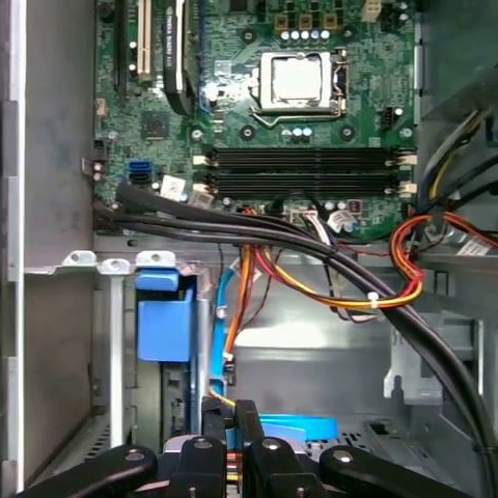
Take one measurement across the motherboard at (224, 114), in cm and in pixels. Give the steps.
Real span ~ 24.3 cm
Edge pixels: (95, 110), (414, 121)
Span in pixels = sqrt((414 - 95)**2 + (121 - 110)**2) = 319 px
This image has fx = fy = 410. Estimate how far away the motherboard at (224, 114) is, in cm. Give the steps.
Depth = focal length * real span / span in pixels = 410 * 24.3 / 319 = 31.2 cm
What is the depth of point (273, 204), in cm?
28.6
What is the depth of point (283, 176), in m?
0.31
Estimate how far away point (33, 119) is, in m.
0.23
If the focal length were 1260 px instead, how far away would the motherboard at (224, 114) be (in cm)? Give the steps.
Depth = focal length * real span / span in pixels = 1260 * 24.3 / 319 = 96.0 cm
